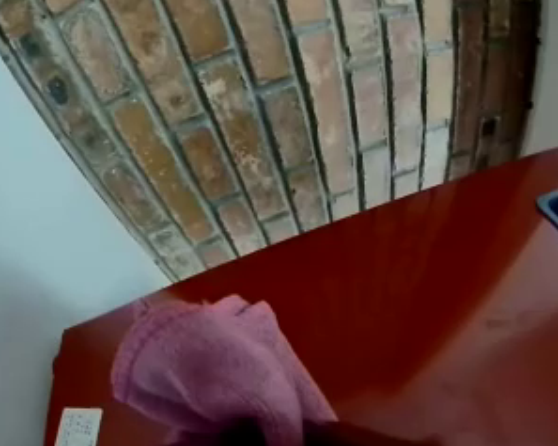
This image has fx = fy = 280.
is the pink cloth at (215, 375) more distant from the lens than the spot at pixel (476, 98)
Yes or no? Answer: No.
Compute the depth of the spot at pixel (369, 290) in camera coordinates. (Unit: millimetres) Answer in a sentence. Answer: The z-distance from the camera to the spot at pixel (369, 290) is 148 mm.
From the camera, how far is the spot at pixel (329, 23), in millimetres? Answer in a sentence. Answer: From the lens, the spot at pixel (329, 23) is about 312 mm away.
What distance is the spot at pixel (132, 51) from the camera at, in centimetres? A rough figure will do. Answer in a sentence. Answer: The camera sees the spot at pixel (132, 51) at a depth of 28 cm.
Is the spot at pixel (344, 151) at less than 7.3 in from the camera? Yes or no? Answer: No.
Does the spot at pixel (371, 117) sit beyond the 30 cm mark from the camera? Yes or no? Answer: Yes.
